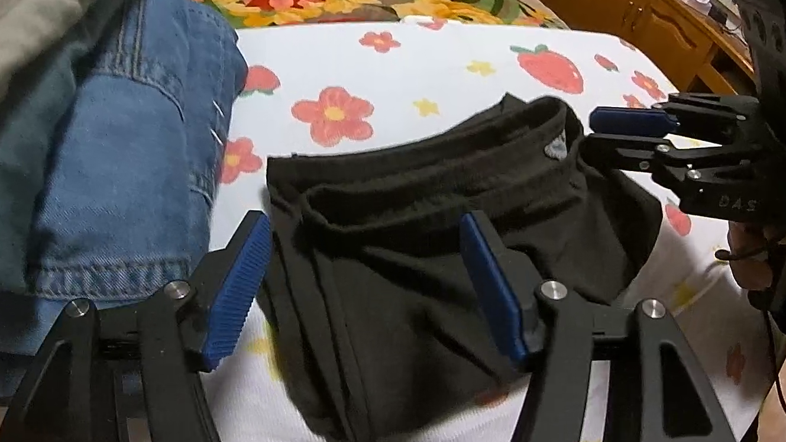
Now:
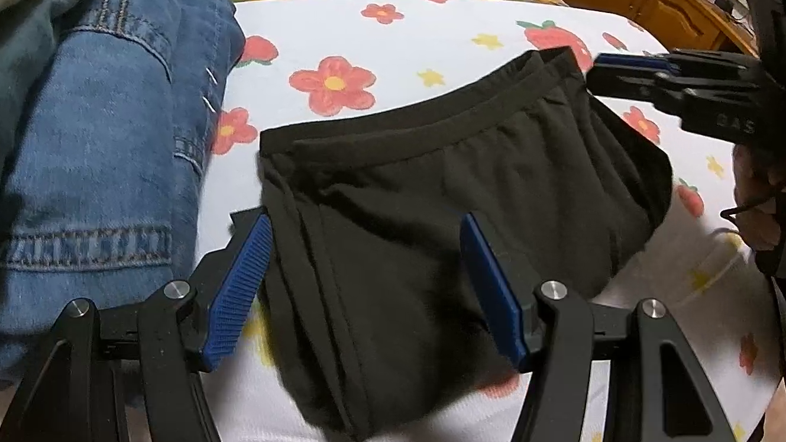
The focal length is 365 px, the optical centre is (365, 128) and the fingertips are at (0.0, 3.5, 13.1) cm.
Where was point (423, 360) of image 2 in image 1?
[421, 376]
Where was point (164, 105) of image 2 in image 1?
[180, 146]
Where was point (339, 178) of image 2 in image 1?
[343, 210]
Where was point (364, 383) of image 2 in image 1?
[365, 397]
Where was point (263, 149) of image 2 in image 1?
[269, 177]
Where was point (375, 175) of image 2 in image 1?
[374, 204]
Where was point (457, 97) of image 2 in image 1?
[454, 137]
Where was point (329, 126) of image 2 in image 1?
[333, 160]
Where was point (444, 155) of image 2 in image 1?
[438, 185]
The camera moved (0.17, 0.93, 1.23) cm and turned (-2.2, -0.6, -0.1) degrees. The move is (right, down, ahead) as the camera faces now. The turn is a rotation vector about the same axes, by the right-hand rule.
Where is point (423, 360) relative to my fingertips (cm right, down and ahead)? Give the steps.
Same point in image 1: (421, 376)
Lens distortion: too large to triangulate
Depth ≈ 11.4 cm
Right of the camera ≈ 2.2 cm
Down from the camera ≈ 8.6 cm
From the fingertips = (right, down, depth) - fingertips = (2.2, 8.6, 11.4) - (0.0, 3.5, 13.1) = (2.2, 5.1, -1.7) cm
Would the fingertips close on that exact spot? no
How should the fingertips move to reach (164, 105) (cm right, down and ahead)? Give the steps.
Same point in image 1: (180, 146)
Lens distortion: too large to triangulate
Depth ≈ 11.3 cm
Right of the camera ≈ -7.0 cm
Down from the camera ≈ -0.8 cm
From the fingertips = (right, down, depth) - fingertips = (-7.0, -0.8, 11.3) - (0.0, 3.5, 13.1) = (-7.0, -4.3, -1.8) cm
Would the fingertips close on that exact spot? no
